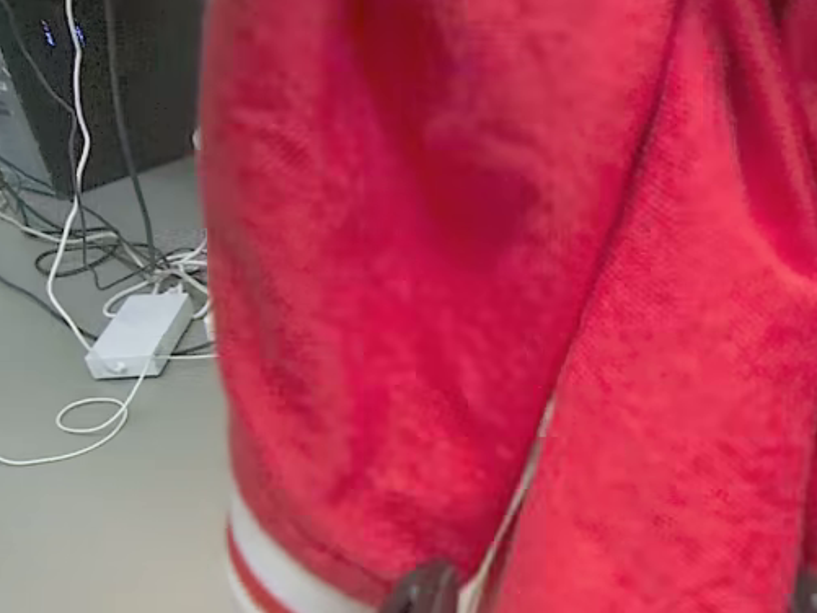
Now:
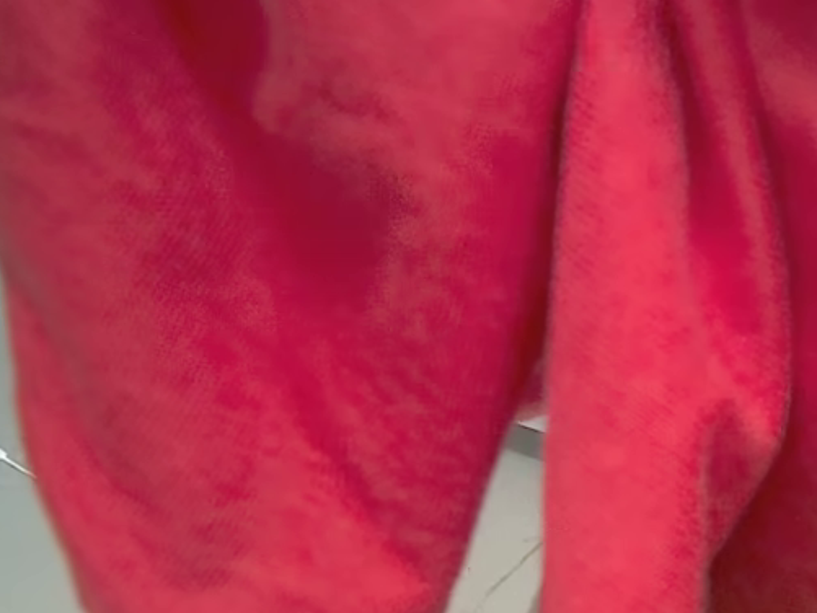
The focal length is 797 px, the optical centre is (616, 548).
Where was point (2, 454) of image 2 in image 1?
out of view
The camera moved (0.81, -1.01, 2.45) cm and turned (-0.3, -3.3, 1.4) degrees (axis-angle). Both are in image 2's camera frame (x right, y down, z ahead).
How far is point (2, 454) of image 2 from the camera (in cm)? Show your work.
In image 1: out of view, so can't triangulate
Estimated depth ≈ 99.3 cm
